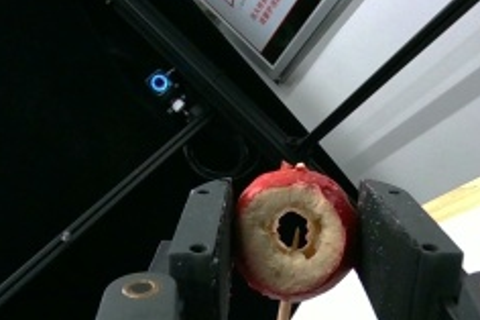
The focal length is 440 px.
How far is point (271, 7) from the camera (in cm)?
151.2
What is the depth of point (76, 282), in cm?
116.0
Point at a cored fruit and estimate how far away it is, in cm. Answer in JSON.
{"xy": [314, 251], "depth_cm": 10.3}
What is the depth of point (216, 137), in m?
1.497
